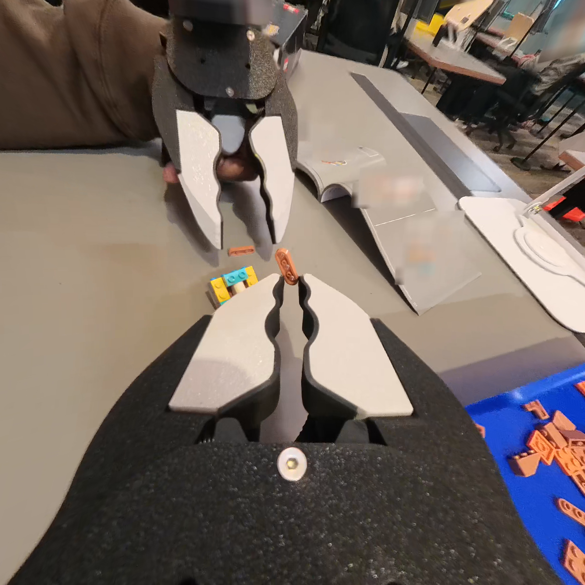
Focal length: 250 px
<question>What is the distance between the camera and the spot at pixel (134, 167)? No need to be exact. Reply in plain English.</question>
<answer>26 cm.</answer>
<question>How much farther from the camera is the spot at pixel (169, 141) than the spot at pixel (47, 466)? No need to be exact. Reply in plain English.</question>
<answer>Looks like 4 cm.</answer>
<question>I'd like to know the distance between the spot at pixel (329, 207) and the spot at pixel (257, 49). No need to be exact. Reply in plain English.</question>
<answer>My estimate is 16 cm.</answer>
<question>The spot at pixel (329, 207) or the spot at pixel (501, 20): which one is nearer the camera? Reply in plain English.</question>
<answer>Should be the spot at pixel (329, 207).</answer>
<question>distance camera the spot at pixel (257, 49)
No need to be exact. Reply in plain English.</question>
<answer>Estimated at 17 cm.</answer>
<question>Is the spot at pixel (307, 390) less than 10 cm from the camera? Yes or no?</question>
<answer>yes</answer>
